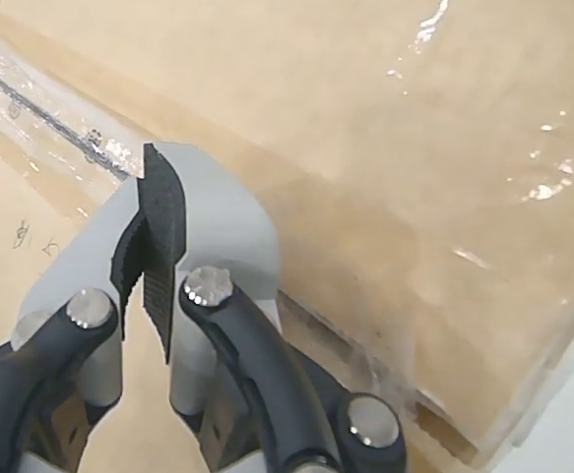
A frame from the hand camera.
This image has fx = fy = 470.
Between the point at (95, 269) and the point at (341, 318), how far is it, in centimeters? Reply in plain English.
The distance is about 6.9 centimetres.

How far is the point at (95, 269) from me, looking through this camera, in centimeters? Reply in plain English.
8.9 centimetres, roughly.

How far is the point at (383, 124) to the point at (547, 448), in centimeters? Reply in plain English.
The distance is about 20.2 centimetres.

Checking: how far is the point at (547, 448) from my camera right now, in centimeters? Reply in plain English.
26.3 centimetres from the camera.

